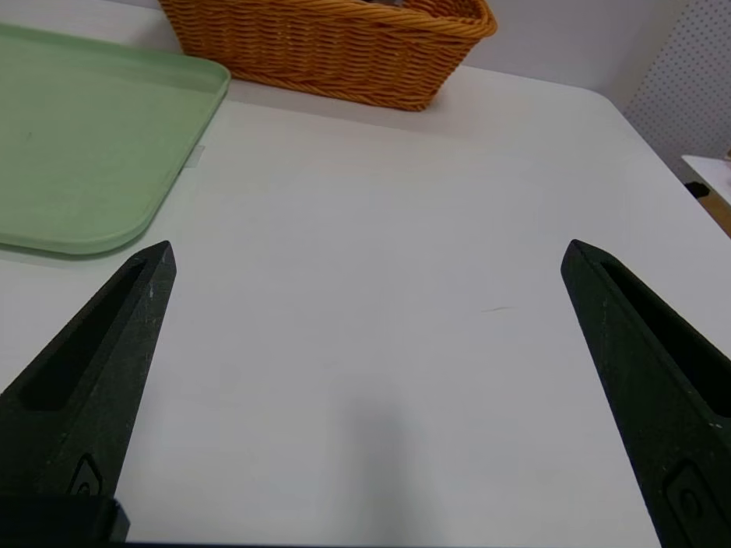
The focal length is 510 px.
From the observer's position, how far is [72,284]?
228 mm

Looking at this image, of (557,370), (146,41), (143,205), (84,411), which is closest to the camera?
(84,411)

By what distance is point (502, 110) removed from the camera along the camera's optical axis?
536mm

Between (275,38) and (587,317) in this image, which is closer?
(587,317)

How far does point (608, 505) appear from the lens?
20.1 centimetres

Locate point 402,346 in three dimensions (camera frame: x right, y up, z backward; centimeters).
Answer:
(1.7, -3.4, -24.2)

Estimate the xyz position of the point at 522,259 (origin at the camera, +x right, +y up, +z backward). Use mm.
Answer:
(96, 9, -324)

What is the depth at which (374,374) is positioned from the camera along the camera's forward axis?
0.226 metres

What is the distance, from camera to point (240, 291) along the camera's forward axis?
0.248 m

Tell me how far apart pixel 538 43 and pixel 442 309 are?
0.466m

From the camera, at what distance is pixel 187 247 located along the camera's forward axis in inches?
10.43

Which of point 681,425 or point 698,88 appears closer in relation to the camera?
point 681,425

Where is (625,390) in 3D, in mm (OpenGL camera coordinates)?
(51, -23, -103)

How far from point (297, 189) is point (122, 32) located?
0.321 meters

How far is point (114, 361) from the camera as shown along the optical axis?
0.086 metres

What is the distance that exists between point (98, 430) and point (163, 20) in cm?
59.0

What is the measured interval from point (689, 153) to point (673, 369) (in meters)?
1.675

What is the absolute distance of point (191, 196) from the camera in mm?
303

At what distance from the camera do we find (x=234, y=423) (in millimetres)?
190

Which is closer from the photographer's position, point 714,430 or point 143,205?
point 714,430

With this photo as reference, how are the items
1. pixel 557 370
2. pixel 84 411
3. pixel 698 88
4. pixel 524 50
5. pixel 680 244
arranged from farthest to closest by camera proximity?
pixel 698 88 → pixel 524 50 → pixel 680 244 → pixel 557 370 → pixel 84 411

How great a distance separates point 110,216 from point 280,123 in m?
0.180

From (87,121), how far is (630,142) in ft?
1.641
